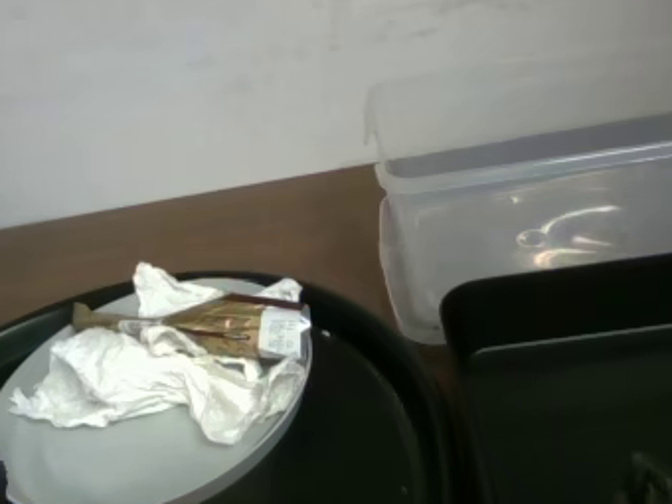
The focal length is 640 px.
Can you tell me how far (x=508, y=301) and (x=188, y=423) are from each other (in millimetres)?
186

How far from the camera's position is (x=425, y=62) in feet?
1.90

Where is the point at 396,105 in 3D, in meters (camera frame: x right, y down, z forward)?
(0.055, -0.135, 0.597)

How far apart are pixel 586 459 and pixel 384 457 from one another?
0.09 m

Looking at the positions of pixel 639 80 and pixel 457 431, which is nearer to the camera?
pixel 457 431

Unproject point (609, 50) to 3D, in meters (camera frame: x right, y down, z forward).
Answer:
(0.243, -0.179, 0.578)

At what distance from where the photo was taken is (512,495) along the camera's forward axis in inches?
11.13

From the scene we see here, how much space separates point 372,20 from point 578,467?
410 millimetres

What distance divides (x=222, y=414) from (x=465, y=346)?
13.8 cm

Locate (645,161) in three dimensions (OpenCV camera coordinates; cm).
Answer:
(14.8, -4.4, 31.4)

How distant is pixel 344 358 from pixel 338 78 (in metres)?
0.30

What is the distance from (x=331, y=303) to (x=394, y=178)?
9.7 cm

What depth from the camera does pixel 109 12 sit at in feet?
1.80

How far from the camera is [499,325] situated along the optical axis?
1.174 feet

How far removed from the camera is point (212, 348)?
1.137 ft

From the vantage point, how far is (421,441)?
306 mm

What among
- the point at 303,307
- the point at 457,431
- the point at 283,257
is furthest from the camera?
the point at 283,257

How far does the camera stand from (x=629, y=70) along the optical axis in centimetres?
58.8

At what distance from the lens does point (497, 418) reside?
0.32 metres

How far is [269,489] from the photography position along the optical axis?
12.03 inches

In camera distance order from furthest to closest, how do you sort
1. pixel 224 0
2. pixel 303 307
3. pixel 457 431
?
pixel 224 0 > pixel 303 307 > pixel 457 431

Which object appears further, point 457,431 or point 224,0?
point 224,0

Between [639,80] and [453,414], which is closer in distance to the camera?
[453,414]
